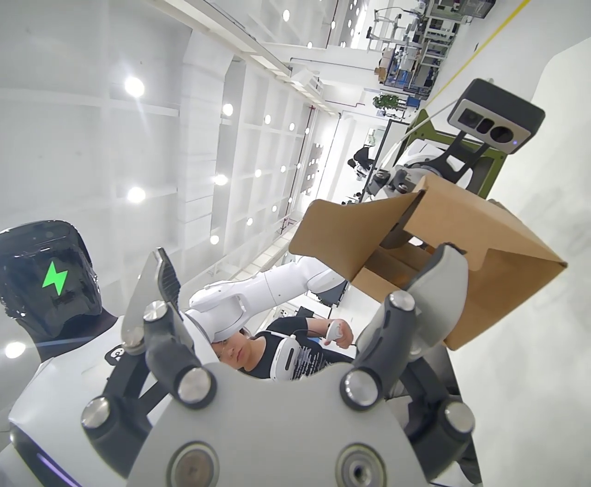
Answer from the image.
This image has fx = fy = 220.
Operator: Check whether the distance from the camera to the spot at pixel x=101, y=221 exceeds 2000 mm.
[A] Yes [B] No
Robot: [A]
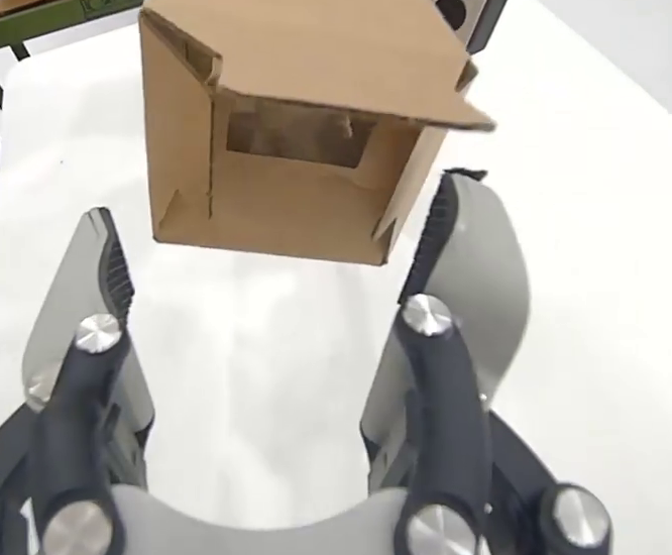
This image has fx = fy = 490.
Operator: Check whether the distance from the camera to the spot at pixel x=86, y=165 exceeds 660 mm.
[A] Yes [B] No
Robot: [B]
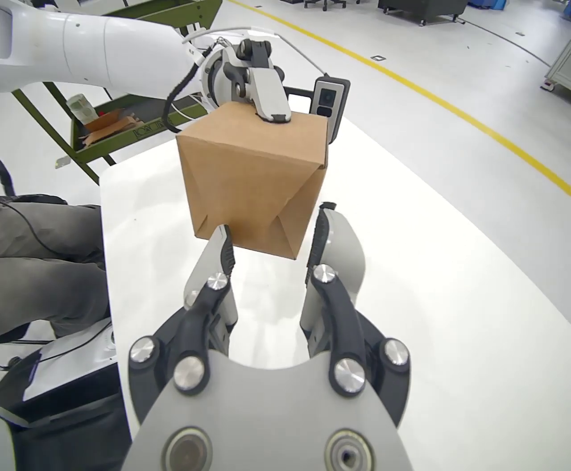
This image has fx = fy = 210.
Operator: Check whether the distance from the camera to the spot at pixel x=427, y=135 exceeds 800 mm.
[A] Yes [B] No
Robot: [A]
